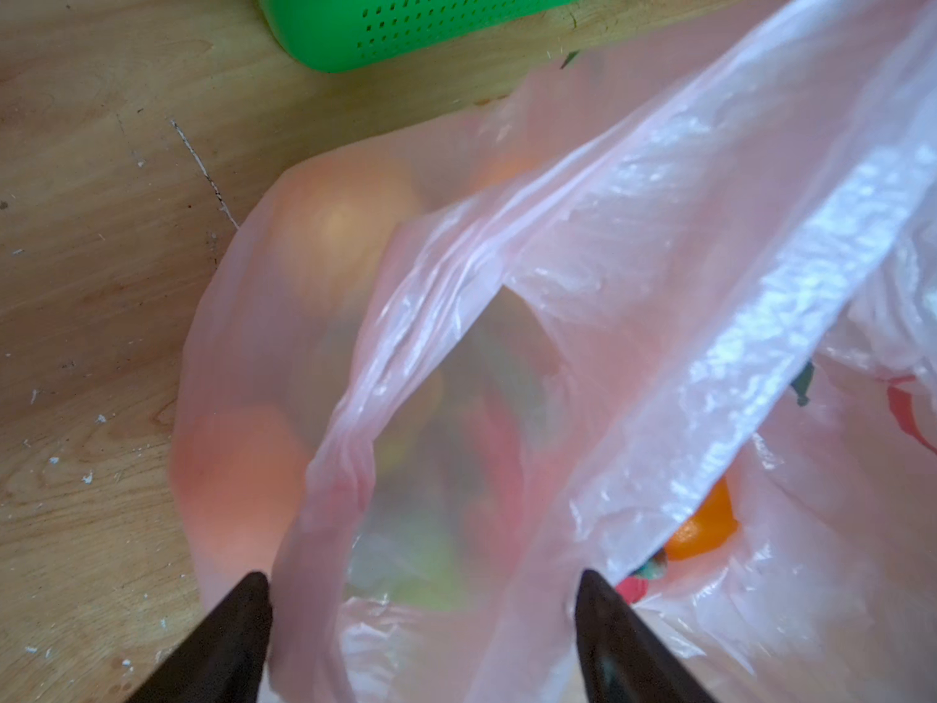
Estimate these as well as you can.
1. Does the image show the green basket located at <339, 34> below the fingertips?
no
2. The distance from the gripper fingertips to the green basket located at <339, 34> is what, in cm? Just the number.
24.5
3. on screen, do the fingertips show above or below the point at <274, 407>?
below
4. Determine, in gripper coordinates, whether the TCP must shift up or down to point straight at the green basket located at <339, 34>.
up
